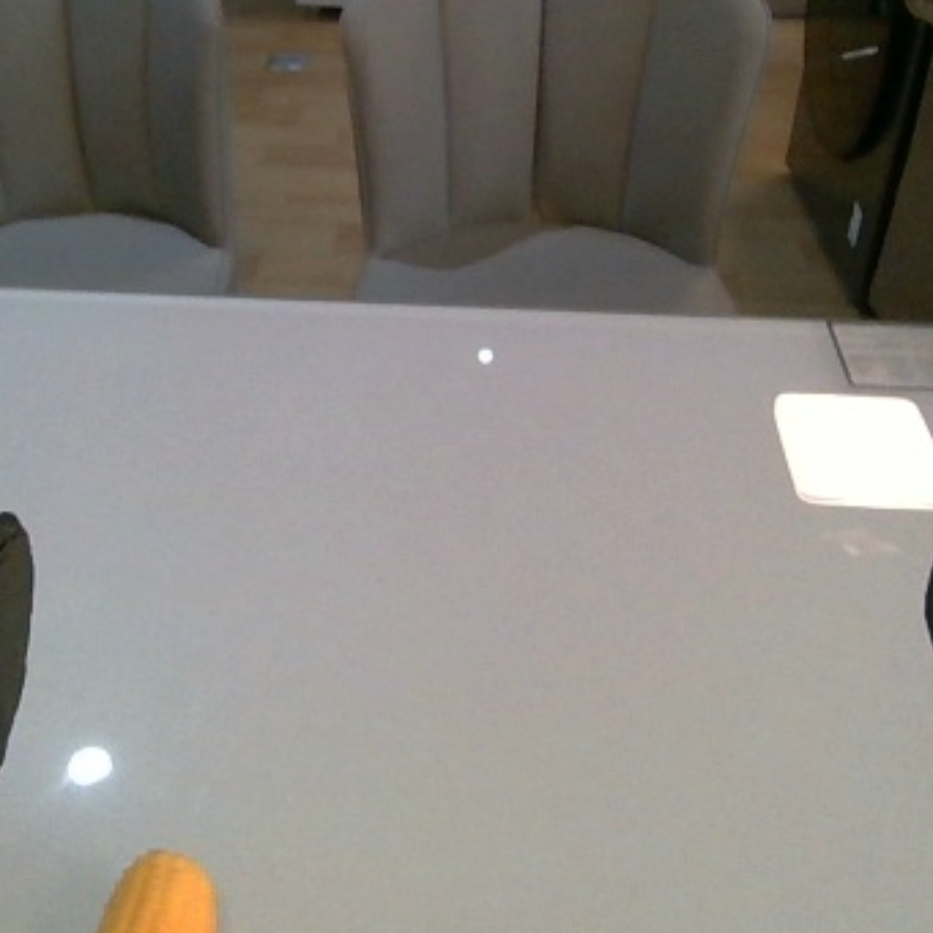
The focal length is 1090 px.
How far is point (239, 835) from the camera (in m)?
0.448
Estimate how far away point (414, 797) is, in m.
0.467
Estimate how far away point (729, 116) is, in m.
1.104
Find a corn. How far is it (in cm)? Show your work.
Position in the image: (160, 917)
Opposite edges: (108, 905), (214, 905)
Span in pixels = 214 - 108 = 106 px
Physical span: about 3.7 cm
Distance = focal length * physical span / span in pixels = 1090 * 3.7 / 106 = 38.0 cm
